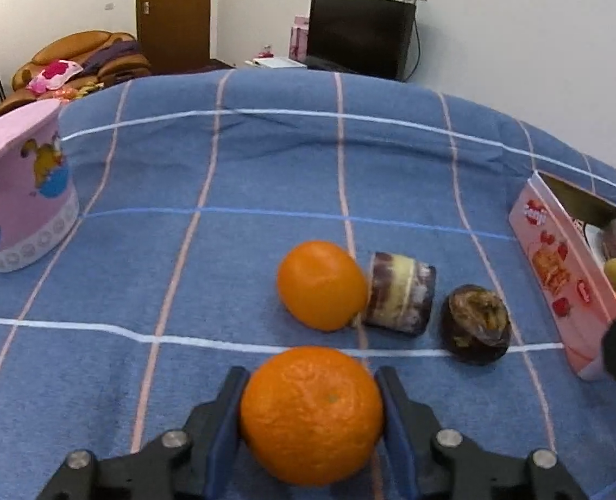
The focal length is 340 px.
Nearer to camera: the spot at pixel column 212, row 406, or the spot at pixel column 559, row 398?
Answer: The spot at pixel column 212, row 406
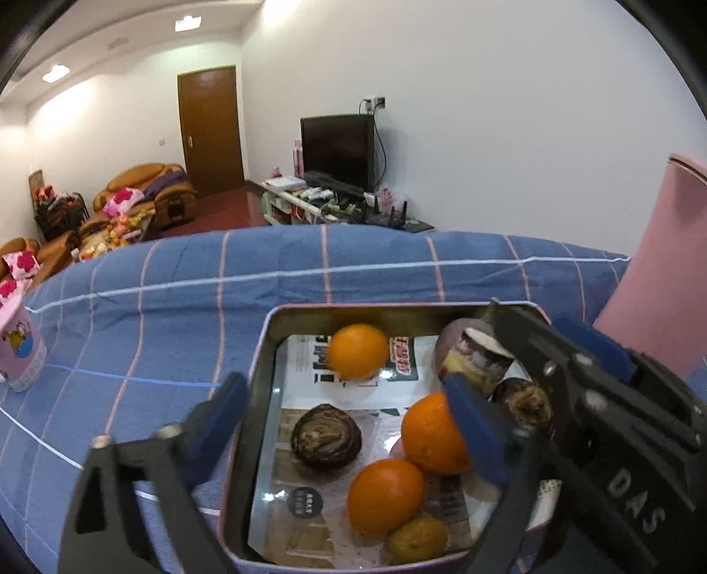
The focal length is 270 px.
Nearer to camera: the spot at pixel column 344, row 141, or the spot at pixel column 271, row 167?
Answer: The spot at pixel column 344, row 141
